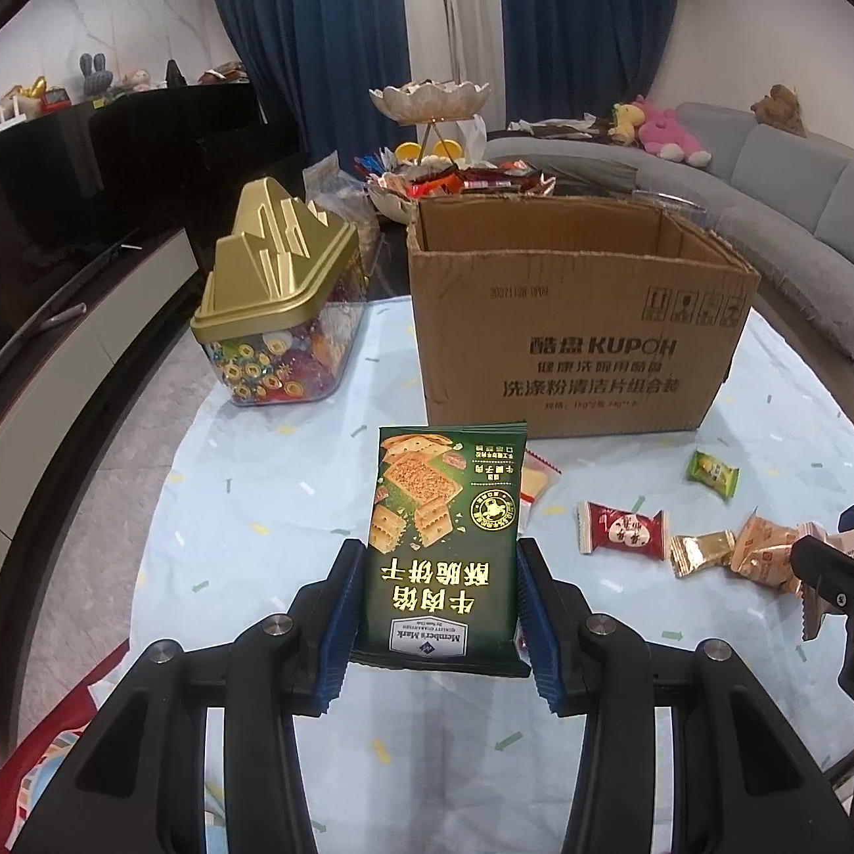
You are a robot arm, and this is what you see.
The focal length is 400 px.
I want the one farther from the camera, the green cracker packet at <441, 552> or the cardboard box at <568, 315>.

That would be the cardboard box.

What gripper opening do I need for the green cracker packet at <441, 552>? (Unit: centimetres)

Probably around 4.3 cm.

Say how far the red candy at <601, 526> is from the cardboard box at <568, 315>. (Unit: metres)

approx 0.130 m

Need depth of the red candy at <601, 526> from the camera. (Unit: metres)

The camera is 0.235 m from the red candy at <601, 526>.

